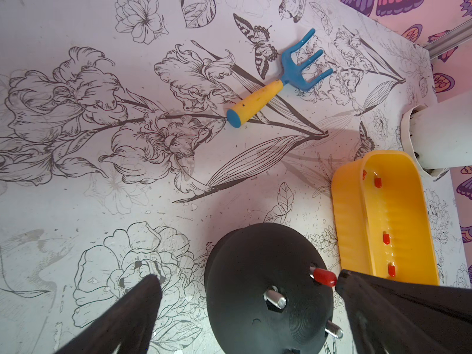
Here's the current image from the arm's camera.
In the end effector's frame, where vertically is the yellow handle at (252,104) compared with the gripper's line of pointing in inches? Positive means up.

1.8

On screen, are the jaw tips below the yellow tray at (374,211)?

yes

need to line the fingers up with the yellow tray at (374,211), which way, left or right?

right

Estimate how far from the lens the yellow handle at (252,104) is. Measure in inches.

10.3

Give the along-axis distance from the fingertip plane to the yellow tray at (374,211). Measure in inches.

9.7

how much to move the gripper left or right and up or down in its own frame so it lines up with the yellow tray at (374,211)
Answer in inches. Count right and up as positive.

9.1, -5.6

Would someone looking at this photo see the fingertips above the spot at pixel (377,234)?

no

